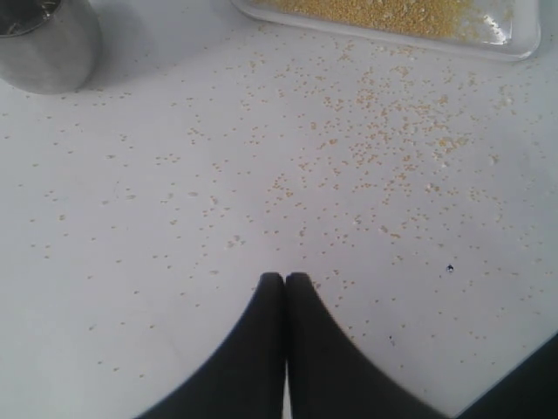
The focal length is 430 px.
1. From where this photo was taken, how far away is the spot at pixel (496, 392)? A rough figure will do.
27 cm
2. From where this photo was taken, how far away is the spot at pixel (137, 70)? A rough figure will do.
32 cm
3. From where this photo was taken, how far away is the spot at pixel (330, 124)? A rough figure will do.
32 cm
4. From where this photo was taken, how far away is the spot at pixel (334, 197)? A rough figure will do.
31 cm
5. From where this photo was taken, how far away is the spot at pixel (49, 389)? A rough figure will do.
25 cm
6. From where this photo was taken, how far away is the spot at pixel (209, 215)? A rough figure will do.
29 cm
